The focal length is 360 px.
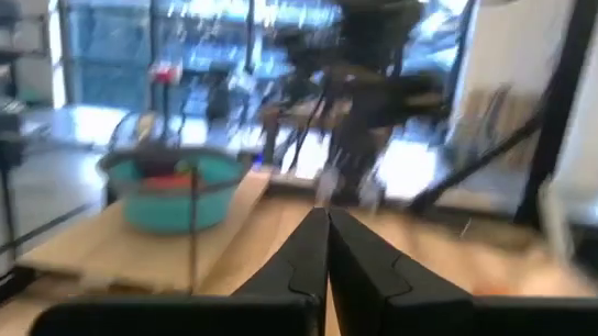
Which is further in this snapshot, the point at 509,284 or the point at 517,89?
the point at 517,89

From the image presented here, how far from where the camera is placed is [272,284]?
61 mm

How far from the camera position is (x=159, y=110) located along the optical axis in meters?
4.69

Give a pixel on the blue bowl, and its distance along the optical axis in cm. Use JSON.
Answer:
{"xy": [170, 185], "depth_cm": 40.2}

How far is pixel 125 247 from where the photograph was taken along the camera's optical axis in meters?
0.42

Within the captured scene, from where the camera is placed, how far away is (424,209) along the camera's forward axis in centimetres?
73.2

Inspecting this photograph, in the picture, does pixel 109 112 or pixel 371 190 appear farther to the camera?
pixel 109 112

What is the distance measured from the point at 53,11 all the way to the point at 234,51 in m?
2.21

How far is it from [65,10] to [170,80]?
155.2 cm

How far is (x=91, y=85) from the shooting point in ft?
15.25

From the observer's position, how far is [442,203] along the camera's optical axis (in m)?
0.75

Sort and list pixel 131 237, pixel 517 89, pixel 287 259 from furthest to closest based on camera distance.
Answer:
pixel 517 89, pixel 131 237, pixel 287 259

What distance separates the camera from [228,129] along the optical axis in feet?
15.40

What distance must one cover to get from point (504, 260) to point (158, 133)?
364.3cm

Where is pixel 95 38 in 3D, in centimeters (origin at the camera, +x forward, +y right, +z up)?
(449.5, -261.0, 165.5)

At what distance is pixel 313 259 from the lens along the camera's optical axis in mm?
71

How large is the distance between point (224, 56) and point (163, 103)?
1038 mm

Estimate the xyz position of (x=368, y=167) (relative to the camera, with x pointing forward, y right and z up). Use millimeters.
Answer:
(740, 145, 1)
